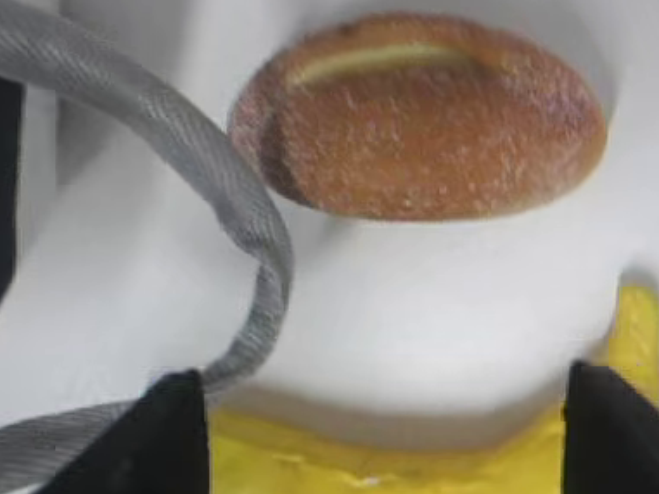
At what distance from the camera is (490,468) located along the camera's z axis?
0.27 metres

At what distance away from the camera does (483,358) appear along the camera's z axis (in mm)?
297

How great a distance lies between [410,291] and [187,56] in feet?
0.39

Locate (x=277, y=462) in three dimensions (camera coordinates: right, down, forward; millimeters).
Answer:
(-17, 73, 288)

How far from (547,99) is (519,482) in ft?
0.39

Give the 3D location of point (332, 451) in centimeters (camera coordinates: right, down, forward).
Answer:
(0.1, 7.1, 29.4)

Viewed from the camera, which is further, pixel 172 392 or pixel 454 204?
pixel 454 204

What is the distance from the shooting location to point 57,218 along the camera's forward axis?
34.0 cm

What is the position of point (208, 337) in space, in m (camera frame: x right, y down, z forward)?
(-0.046, 0.035, 0.327)

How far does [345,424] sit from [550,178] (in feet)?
0.42

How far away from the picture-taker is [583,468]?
0.11 meters

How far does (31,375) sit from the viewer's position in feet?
1.15

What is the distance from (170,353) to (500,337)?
12.7 centimetres

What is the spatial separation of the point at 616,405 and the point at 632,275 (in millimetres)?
189

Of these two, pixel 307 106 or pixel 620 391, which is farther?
pixel 307 106

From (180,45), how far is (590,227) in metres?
0.16

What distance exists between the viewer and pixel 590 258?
11.15 inches

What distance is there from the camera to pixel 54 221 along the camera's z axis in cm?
34.0

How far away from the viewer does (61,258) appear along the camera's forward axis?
0.34 metres

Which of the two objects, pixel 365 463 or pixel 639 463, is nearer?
pixel 639 463

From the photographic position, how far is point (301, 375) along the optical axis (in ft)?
1.04

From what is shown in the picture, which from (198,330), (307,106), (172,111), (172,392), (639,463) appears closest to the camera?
(639,463)

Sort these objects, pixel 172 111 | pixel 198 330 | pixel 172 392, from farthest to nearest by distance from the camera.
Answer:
pixel 198 330
pixel 172 111
pixel 172 392
